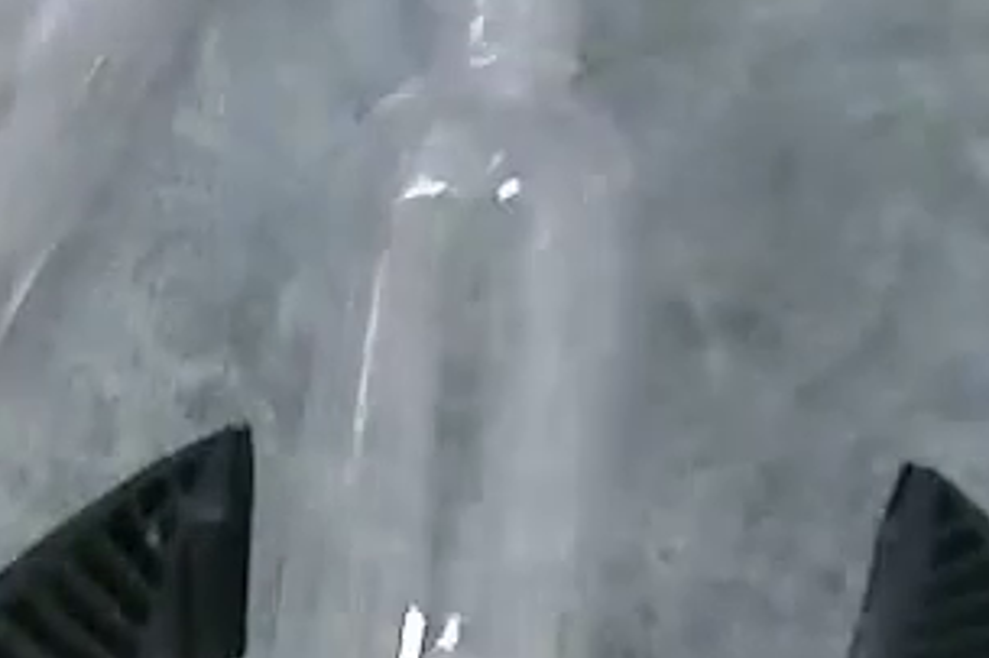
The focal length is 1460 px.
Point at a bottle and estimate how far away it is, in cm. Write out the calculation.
Location: (462, 387)
Edge pixels: (311, 383), (606, 426)
Apparent size = √((606 - 311)² + (426 - 383)²) = 298 px
Physical size ≈ 4.5 cm
Distance from the camera = focal length × physical size / apparent size = 1460 × 4.5 / 298 = 22.0 cm
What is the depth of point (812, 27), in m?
0.22
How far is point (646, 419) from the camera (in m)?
0.22
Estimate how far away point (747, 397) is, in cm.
22.3
